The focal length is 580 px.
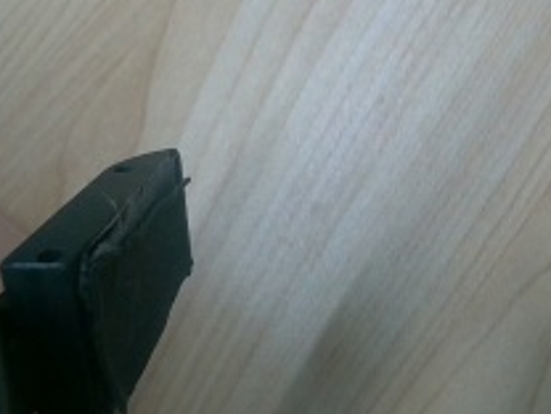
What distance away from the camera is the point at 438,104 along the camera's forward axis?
0.138m

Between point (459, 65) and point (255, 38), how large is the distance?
0.191ft

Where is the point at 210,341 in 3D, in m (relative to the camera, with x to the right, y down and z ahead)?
(-0.015, 0.031, 0.139)

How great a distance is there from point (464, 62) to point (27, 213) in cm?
12.6

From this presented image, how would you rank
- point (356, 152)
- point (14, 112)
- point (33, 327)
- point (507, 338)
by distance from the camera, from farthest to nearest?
point (14, 112) > point (356, 152) > point (507, 338) > point (33, 327)

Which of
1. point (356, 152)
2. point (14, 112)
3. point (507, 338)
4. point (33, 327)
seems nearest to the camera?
point (33, 327)

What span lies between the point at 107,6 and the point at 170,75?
0.128 ft

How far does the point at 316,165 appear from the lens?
14.4cm

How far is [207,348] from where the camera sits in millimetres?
139

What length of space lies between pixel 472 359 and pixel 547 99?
0.207 feet

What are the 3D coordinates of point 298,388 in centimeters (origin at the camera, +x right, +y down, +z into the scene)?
(0.5, 4.0, 12.8)

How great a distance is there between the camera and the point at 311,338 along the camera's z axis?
0.428ft

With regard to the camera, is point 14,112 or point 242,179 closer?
point 242,179

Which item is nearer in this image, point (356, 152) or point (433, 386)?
point (433, 386)

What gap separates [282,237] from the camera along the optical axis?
14.1 cm

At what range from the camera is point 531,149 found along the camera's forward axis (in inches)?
4.97

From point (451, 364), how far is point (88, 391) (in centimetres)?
7.4

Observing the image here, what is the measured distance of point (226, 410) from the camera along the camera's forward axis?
0.132 metres

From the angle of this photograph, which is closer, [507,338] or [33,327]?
[33,327]

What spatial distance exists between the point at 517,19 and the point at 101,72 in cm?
12.0

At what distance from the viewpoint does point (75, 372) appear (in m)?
0.074

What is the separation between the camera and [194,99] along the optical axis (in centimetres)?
16.4

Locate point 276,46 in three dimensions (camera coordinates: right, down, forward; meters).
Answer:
(0.001, -0.045, 0.160)
